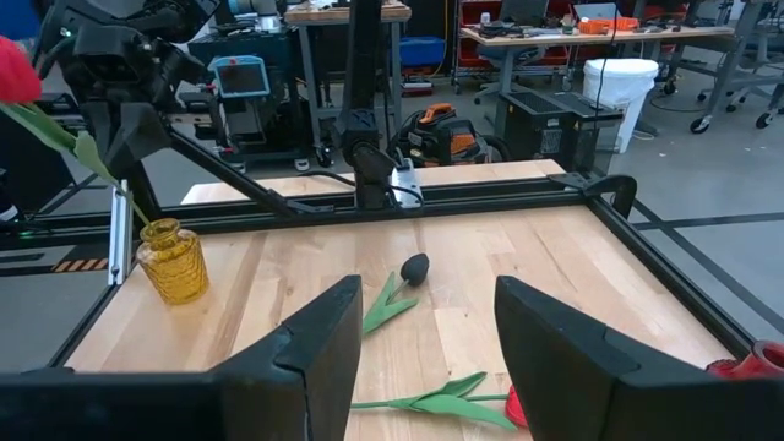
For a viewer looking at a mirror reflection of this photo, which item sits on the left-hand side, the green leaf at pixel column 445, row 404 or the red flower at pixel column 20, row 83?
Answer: the green leaf
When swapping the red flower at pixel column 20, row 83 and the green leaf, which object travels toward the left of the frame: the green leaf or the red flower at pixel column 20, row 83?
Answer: the green leaf
